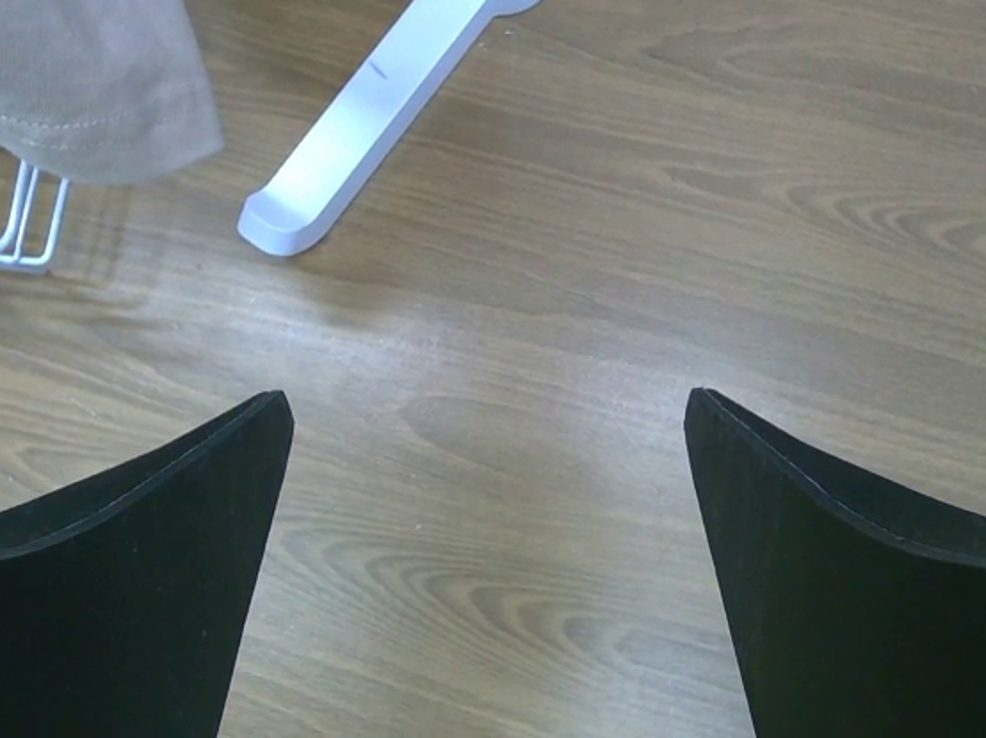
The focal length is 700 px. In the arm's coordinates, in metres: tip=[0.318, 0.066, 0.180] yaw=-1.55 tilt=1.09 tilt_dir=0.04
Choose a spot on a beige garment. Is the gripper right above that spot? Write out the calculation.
Beige garment: pixel (70, 57)
Where the gripper would land: (517, 440)
Error right in the picture ≈ -0.100 m
Error up in the picture ≈ 0.085 m
Picture right, in the arm's axes = (cos(yaw), sin(yaw)) = (cos(-1.55), sin(-1.55)) = (0.021, -1.000)
Picture up, in the arm's axes = (-sin(yaw), cos(yaw)) = (1.000, 0.021)
Move = error right × picture right + error up × picture up = -0.100 × (0.021, -1.000) + 0.085 × (1.000, 0.021) = (0.083, 0.102) m
Target = tip + move = (0.318, 0.066) + (0.083, 0.102) = (0.401, 0.168) m
Length of the move = √(0.083² + 0.102²) = 0.132 m
Lined up (within 0.02 m)? 0.132 ≥ 0.02, so no
